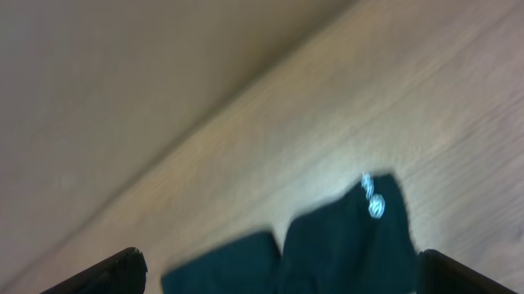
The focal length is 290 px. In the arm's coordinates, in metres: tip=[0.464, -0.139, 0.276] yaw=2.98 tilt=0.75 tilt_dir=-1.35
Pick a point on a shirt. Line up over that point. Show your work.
Shirt: at (343, 261)
Going straight down, the gripper lands at: (356, 243)
Error right in the image ≈ -0.016 m
Error up in the image ≈ -0.021 m
Image right, in the arm's axes = (cos(yaw), sin(yaw)) = (cos(2.98), sin(2.98)) = (-0.987, 0.161)
Image up, in the arm's axes = (-sin(yaw), cos(yaw)) = (-0.161, -0.987)
Move = error right × image right + error up × image up = -0.016 × (-0.987, 0.161) + (-0.021) × (-0.161, -0.987) = (0.019, 0.018) m
New position = tip + move = (0.464, -0.139) + (0.019, 0.018) = (0.483, -0.121) m
Distance to move = √(0.019² + 0.018²) = 0.026 m
Already lined up (within 0.02 m)? 0.026 ≥ 0.02, so no
